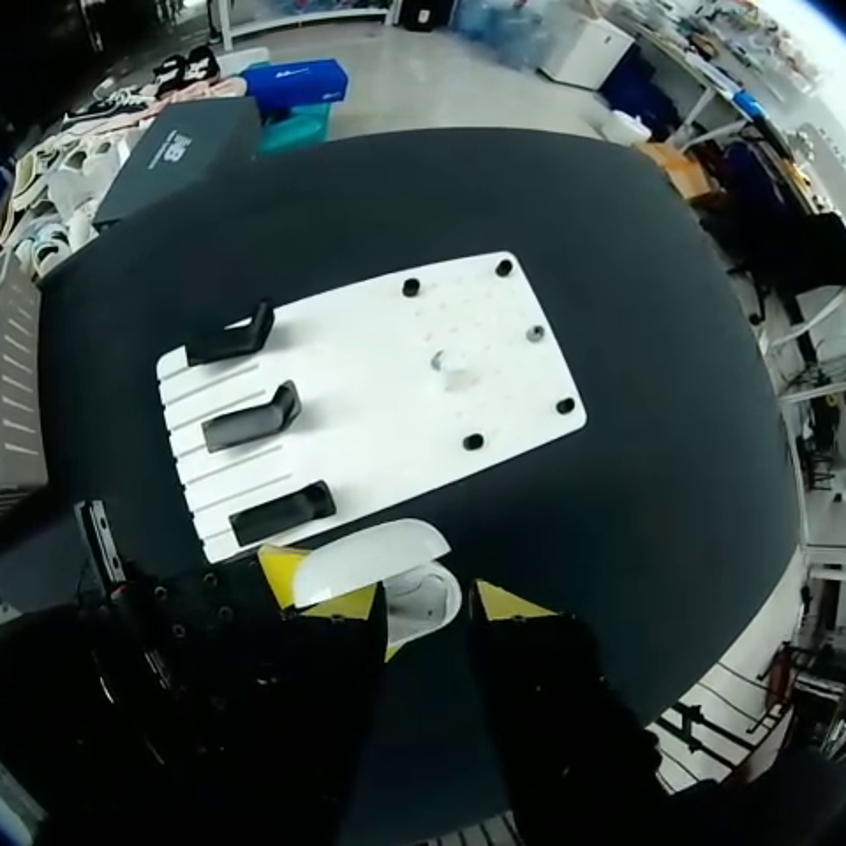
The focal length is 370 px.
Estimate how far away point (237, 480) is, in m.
0.224
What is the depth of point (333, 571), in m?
0.094
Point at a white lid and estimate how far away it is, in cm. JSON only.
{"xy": [376, 554], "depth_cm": 9.6}
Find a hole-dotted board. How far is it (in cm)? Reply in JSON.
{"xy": [399, 374], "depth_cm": 25.1}
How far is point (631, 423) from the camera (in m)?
0.294
